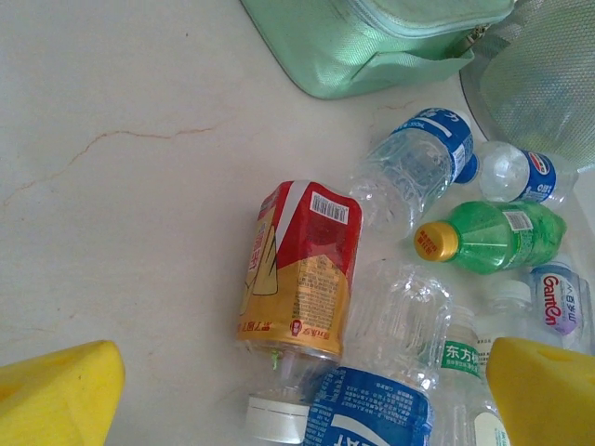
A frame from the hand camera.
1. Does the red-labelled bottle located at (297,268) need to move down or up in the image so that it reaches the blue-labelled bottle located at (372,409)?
down
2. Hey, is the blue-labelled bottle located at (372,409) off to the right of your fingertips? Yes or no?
yes
